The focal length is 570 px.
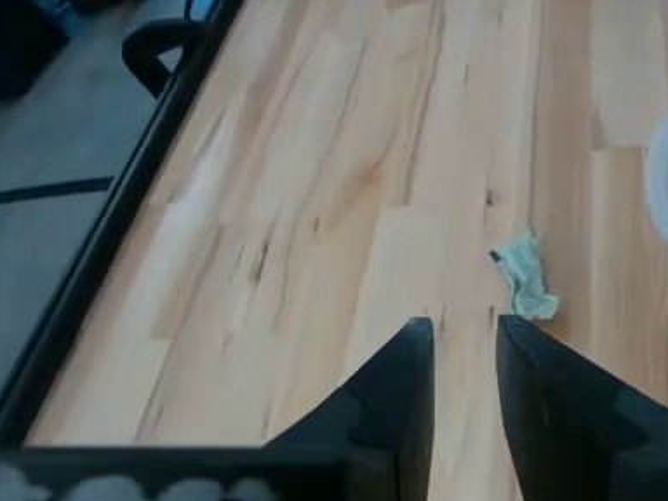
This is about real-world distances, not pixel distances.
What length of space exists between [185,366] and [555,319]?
229mm

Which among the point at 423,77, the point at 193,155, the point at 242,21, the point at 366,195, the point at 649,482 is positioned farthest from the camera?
the point at 242,21

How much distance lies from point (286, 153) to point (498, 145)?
0.17m

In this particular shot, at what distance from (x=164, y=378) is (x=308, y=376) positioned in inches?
4.17

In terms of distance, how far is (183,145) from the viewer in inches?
20.26

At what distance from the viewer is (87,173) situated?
233.9 centimetres

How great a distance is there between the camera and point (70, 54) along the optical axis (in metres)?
3.11

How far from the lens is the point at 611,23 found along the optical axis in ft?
1.15

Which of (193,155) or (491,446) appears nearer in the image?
(491,446)

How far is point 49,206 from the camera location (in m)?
2.36

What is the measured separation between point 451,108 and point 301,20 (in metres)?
0.23

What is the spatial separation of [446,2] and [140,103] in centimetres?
223.4

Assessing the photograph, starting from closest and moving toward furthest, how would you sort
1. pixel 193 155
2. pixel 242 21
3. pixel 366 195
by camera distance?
1. pixel 366 195
2. pixel 193 155
3. pixel 242 21

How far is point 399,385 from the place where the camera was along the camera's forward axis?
0.246ft

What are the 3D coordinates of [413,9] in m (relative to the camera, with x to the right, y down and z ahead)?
(0.067, -0.203, 0.468)

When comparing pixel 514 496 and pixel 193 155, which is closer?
pixel 514 496

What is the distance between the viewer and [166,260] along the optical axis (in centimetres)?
43.7

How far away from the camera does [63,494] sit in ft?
0.12

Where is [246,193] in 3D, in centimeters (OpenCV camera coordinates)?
(-6.4, -4.2, 43.6)

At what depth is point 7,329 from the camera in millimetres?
2032

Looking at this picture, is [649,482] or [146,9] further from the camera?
[146,9]

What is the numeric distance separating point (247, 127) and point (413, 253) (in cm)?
21.8

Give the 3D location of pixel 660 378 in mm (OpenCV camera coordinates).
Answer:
(142, 56, 228)
